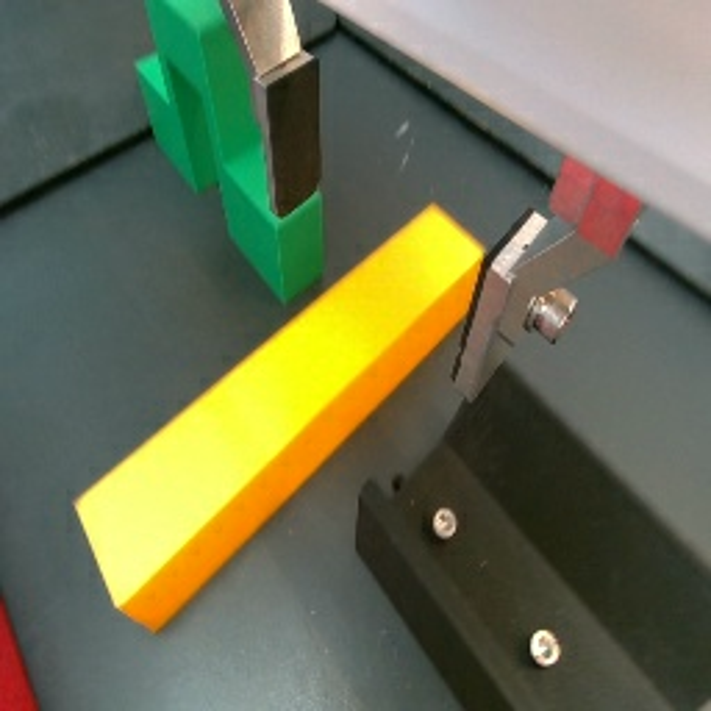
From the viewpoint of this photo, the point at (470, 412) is 201 millimeters away.
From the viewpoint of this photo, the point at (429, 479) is 201 millimeters away.
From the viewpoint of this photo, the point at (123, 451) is 211 millimeters away.
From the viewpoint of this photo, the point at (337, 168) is 313 millimeters away.
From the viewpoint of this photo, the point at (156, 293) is 257 millimeters away.
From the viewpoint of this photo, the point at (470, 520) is 192 millimeters away.
